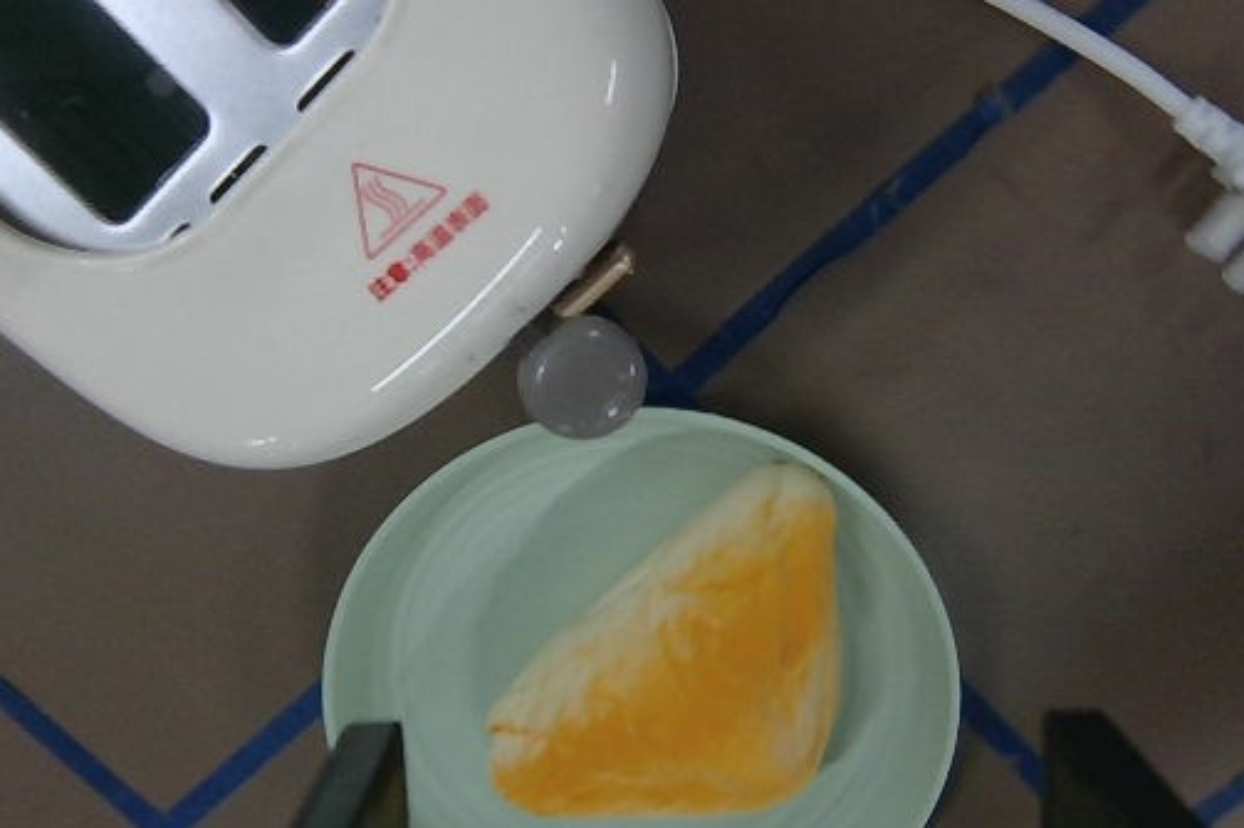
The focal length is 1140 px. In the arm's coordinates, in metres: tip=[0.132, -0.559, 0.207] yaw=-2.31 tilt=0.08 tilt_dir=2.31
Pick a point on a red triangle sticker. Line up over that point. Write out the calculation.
Red triangle sticker: at (394, 198)
Where the gripper would land: (679, 424)
Gap right in the picture: about -0.050 m
Gap up in the picture: about 0.076 m
Picture right, in the arm's axes = (cos(yaw), sin(yaw)) = (cos(-2.31), sin(-2.31)) = (-0.674, -0.739)
Picture up, in the arm's axes = (-sin(yaw), cos(yaw)) = (0.739, -0.674)
Move = gap right * picture right + gap up * picture up = -0.050 * (-0.674, -0.739) + 0.076 * (0.739, -0.674) = (0.090, -0.014) m
Goal = tip + move = (0.132, -0.559) + (0.090, -0.014) = (0.222, -0.573) m
Distance to move = sqrt(0.090^2 + (-0.014)^2) = 0.091 m
Lined up before moving (within 0.02 m)? 0.091 >= 0.02, so no
